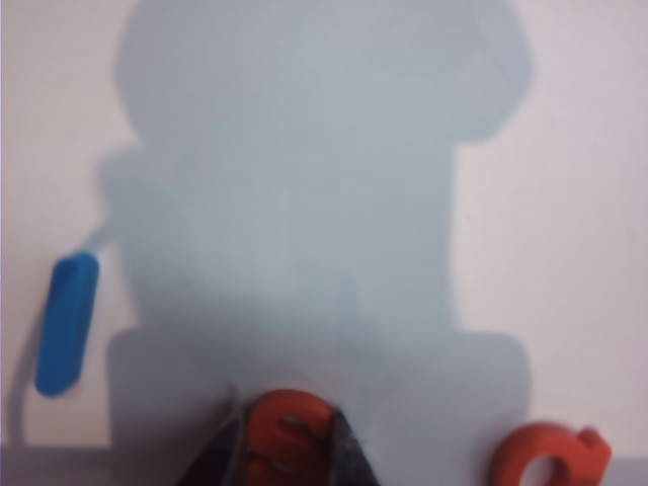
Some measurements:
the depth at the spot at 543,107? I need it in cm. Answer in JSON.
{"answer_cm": 8.9}

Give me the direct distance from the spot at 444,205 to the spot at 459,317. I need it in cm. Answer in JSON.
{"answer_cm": 2.4}

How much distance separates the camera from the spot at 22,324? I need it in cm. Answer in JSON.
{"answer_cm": 9.8}

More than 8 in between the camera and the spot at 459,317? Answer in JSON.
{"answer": false}

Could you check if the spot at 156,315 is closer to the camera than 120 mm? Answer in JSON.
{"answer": true}

